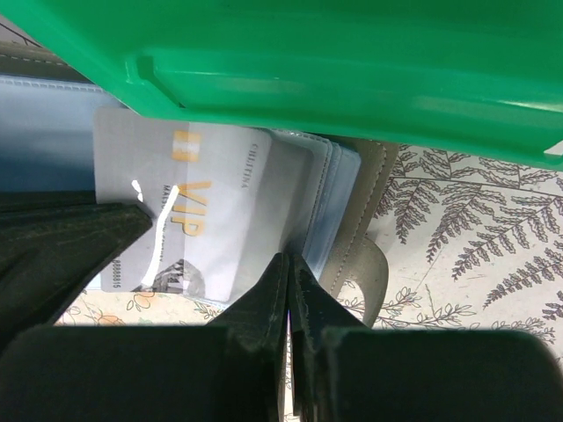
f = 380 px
Say whether the point at (133, 261) is located less than 0.07 m from the camera that shot this. (Y/N) -> N
what depth is the point at (386, 61) at
[meters] -> 0.073
Which is closer: the point at (232, 116), the point at (206, 256)? -> point at (232, 116)
Quick one: depth of the point at (441, 88)? [meters] -> 0.074
Would you say the point at (430, 321) is behind the point at (78, 227), depth-wise, from the camera's view? (Y/N) -> Y
Please compute the straight-line distance between the point at (206, 256) and the point at (430, 321). [meters] -> 0.098
